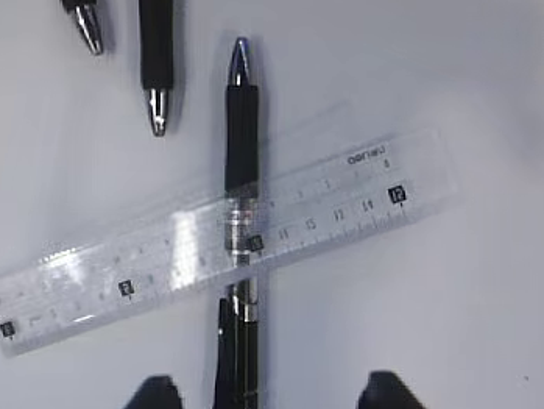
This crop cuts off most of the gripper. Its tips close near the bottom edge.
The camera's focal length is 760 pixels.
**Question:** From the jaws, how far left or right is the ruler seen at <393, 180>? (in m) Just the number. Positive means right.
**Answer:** 0.044

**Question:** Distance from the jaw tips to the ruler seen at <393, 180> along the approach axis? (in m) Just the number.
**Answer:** 0.128

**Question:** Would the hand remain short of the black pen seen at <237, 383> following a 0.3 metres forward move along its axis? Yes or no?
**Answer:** No.

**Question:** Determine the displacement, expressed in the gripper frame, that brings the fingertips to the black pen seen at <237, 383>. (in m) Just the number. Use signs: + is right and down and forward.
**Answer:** -0.007, 0.085, 0.123

